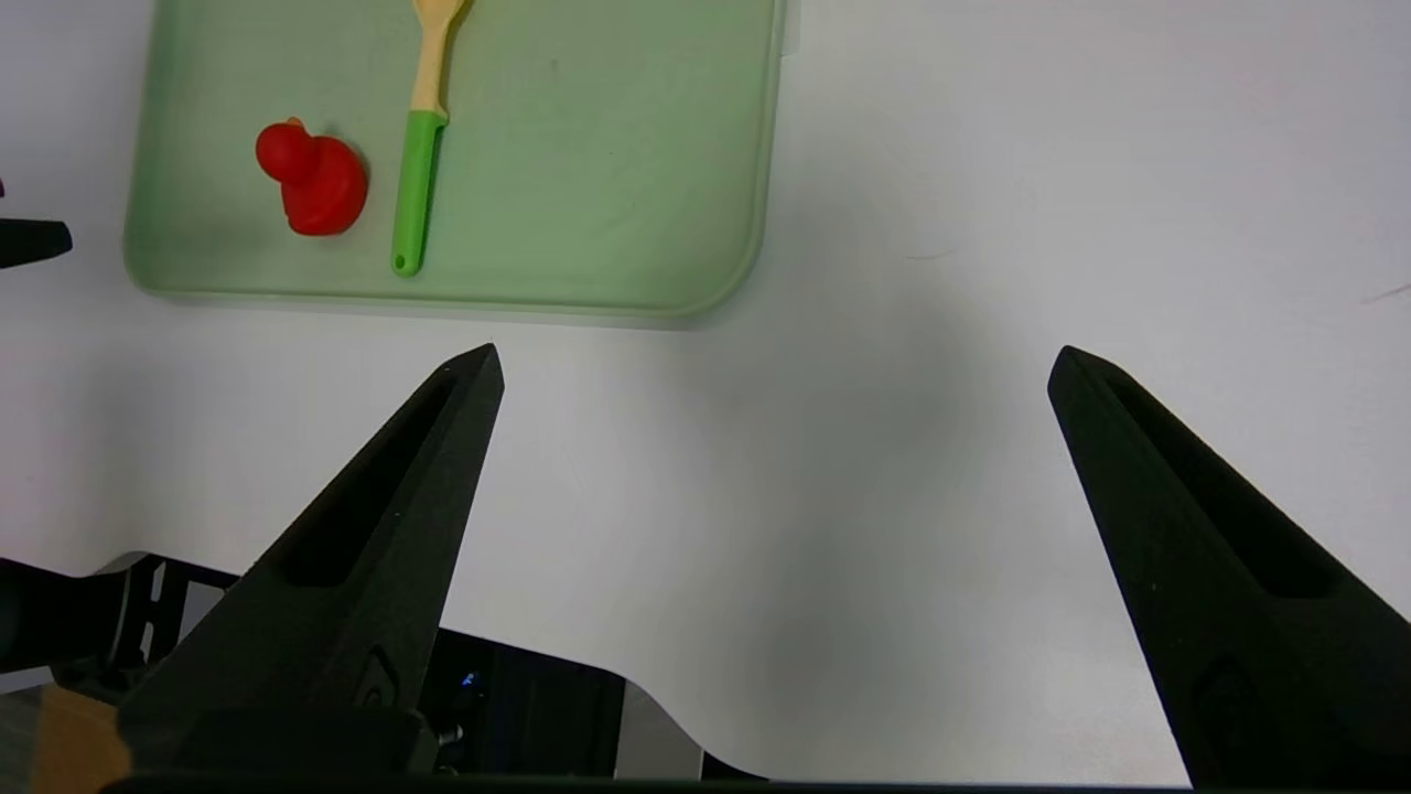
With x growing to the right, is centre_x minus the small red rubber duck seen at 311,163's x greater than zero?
yes

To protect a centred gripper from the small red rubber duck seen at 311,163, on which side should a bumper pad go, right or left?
left

